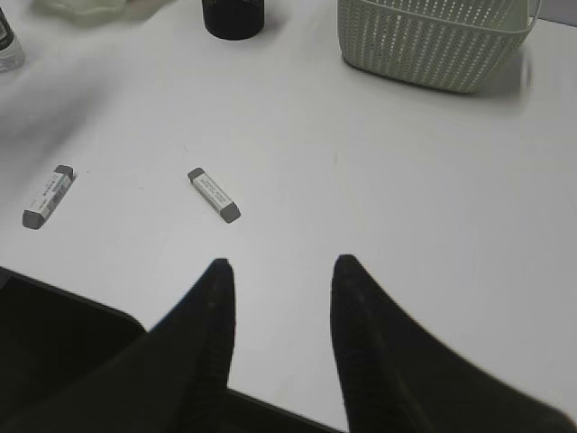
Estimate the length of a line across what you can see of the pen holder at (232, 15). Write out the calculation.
Physical size ≈ 7.1 cm
Opposite edges: (204, 20), (263, 20)
Apparent size = 263 − 204 = 59 px
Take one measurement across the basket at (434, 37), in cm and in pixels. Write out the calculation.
Physical size ≈ 17.9 cm
Opposite edges: (340, 47), (518, 47)
Apparent size = 518 − 340 = 178 px
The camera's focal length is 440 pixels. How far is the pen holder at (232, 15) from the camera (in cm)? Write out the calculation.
Distance from the camera = focal length × physical size / apparent size = 440 × 7.1 / 59 = 52.9 cm
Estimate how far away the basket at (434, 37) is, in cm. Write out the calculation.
Distance from the camera = focal length × physical size / apparent size = 440 × 17.9 / 178 = 44.2 cm
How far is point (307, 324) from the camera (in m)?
0.332
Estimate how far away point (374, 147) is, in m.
0.439
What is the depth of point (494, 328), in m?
0.335
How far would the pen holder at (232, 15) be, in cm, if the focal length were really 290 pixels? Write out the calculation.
Distance from the camera = focal length × physical size / apparent size = 290 × 7.1 / 59 = 34.9 cm
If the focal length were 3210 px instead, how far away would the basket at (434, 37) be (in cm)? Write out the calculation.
Distance from the camera = focal length × physical size / apparent size = 3210 × 17.9 / 178 = 322.8 cm
